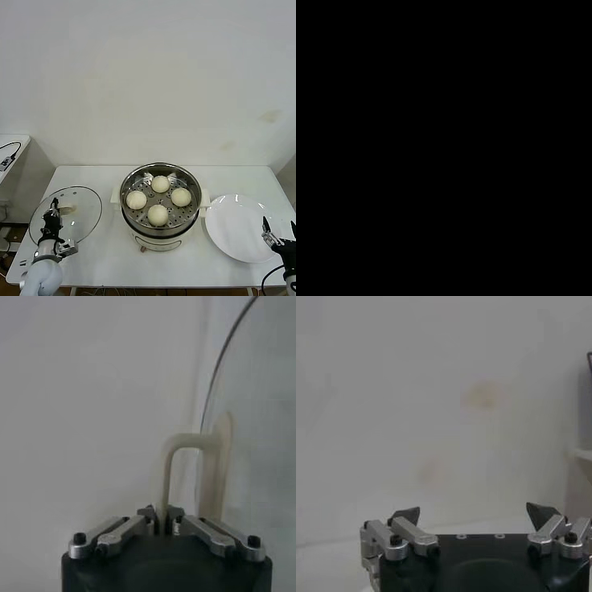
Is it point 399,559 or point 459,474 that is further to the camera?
point 459,474

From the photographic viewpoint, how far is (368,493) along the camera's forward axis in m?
0.673

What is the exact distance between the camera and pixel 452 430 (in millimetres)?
677

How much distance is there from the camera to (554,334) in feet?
2.223

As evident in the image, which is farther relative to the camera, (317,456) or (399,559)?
(317,456)

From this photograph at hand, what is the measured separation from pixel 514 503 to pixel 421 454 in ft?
0.933

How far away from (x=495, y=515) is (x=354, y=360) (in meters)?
0.525

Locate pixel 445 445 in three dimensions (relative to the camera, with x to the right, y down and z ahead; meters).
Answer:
(0.006, 0.005, 0.678)

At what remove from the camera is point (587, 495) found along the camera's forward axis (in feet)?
2.349

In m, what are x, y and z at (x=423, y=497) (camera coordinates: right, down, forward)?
(-0.052, 0.137, 0.684)

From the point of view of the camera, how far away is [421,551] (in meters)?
0.146

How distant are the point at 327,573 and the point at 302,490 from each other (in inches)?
8.82

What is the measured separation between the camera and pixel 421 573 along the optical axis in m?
0.131

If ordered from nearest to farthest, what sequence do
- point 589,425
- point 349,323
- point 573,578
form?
point 573,578
point 349,323
point 589,425

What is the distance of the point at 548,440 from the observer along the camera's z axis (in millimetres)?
698

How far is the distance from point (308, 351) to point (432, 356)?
0.286 metres

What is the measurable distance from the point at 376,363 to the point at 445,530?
44.0 cm

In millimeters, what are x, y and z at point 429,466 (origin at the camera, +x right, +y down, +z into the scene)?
(-35, 59, 680)

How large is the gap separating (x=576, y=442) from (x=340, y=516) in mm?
648

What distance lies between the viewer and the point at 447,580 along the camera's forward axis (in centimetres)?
12.5

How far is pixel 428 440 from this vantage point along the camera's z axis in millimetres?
674

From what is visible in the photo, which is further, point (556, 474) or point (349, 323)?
point (556, 474)

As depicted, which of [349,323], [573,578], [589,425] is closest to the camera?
[573,578]
